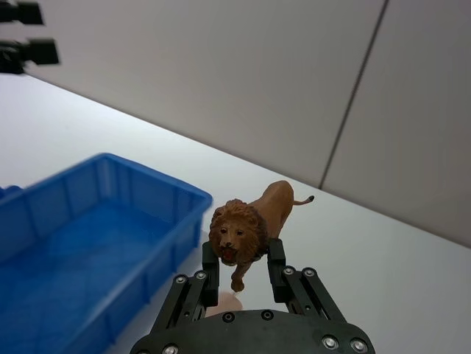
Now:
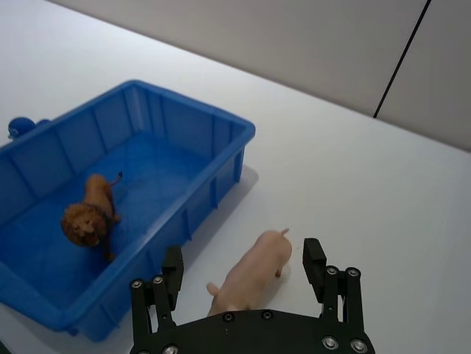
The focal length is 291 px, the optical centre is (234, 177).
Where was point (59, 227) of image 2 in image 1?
[15, 293]
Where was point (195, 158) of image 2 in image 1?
[158, 224]
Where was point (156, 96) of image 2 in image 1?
[125, 168]
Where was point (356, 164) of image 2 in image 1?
[303, 231]
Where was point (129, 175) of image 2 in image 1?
[93, 240]
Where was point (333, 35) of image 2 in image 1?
[281, 121]
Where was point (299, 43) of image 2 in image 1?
[254, 125]
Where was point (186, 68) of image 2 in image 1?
[154, 141]
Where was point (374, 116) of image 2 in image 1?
[320, 187]
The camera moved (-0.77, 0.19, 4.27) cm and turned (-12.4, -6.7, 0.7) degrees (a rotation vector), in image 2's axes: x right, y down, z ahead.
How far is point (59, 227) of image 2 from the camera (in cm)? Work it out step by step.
Match in image 1: (15, 293)
Lens distortion: small
Corrected for the turn = (15, 293) rotated by (12.4, 6.7, -0.7) degrees = (75, 221)
Disparity in x = 75 - 59 = 16 px
Pixels from centre = 75 - 234 = -159 px
Depth = (focal length * move right - pixels from centre * move ahead) / disparity = (291 * (-0.77) - (-159) * 4.27) / 16 = (-224.07 - (-678.93)) / 16 = 454.86 / 16 = 28.4 cm
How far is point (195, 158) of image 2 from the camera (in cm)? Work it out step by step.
Match in image 1: (158, 224)
Lens distortion: small
Corrected for the turn = (158, 224) rotated by (12.4, 6.7, -0.7) degrees = (194, 161)
Disparity in y = 161 - 158 = 3 px, too small to triangulate
Estimated depth ≈ 36.9 cm
